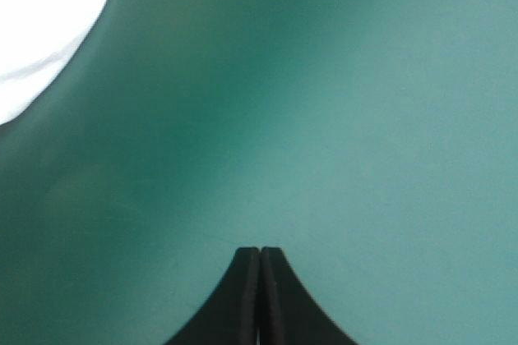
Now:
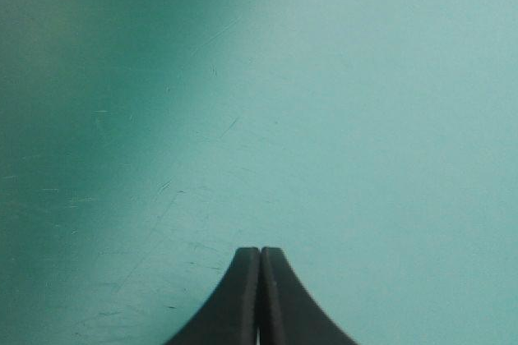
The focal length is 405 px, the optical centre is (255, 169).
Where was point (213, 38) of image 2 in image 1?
[292, 205]
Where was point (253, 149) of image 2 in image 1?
out of view
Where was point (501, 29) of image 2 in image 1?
out of view
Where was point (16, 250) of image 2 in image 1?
out of view
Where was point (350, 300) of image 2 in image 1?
out of view
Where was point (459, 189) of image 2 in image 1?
out of view
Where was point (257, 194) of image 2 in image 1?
out of view
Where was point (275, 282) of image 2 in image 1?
on the gripper
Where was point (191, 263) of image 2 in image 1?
out of view
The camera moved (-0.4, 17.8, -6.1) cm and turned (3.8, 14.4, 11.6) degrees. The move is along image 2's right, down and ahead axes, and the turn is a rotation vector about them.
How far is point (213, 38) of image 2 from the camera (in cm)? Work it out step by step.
Match in image 1: (292, 205)
Lens distortion: small
Corrected for the turn = (292, 205) rotated by (-3.8, -14.4, -11.6) degrees = (200, 235)
Disparity in y = 235 - 38 = 197 px
Pixels from centre = 235 - 169 = 66 px
Depth = (focal length * move down - pixels from centre * move ahead) / disparity = (405 * 17.8 - 66 * (-6.1)) / 197 = (7209 - (-402.6)) / 197 = 7611.6 / 197 = 38.6 cm
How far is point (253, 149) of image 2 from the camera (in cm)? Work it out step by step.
Match in image 1: out of view, so can't triangulate
Estimated depth ~ 35.5 cm
